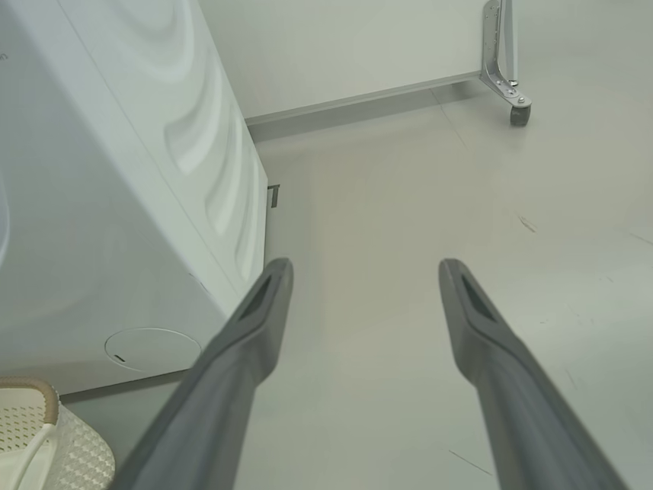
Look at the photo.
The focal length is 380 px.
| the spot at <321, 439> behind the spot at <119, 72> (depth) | 7.0 centimetres |
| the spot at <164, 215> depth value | 31.2 centimetres |
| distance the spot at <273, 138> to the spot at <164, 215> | 65.9 centimetres |
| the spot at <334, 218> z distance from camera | 64.5 centimetres |
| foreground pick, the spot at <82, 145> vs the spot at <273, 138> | the spot at <82, 145> |
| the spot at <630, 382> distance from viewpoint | 33.9 centimetres |
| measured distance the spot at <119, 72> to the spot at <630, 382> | 52.7 centimetres |
